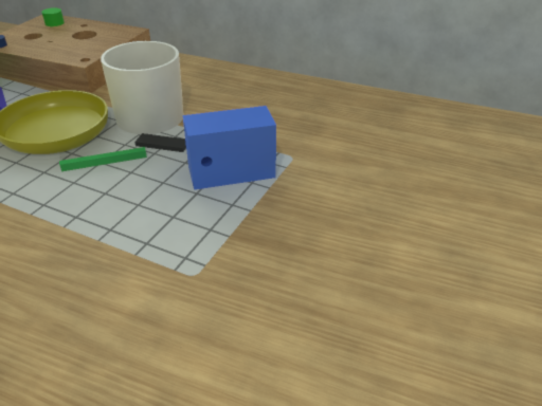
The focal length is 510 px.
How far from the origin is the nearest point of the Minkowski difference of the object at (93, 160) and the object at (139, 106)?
4.7 centimeters.
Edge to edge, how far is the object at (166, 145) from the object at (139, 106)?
0.7 centimeters.
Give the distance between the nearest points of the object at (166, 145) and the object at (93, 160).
1.3 centimeters.
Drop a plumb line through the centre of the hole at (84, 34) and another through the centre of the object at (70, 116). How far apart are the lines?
24.2 centimeters.
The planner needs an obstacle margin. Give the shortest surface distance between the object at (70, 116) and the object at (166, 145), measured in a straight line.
5.1 centimeters.
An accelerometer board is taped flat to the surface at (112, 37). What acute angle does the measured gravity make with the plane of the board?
90 degrees.
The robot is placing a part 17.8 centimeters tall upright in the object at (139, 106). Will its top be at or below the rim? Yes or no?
No.
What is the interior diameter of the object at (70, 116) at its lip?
13.9 centimeters.
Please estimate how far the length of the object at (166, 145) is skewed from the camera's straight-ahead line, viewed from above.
77 degrees.
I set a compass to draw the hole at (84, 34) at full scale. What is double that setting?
4.0 centimeters.
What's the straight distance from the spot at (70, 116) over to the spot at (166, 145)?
16.6 centimeters.
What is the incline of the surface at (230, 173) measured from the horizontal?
90 degrees.
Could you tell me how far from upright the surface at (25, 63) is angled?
0 degrees.
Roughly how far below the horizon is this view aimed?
38 degrees.
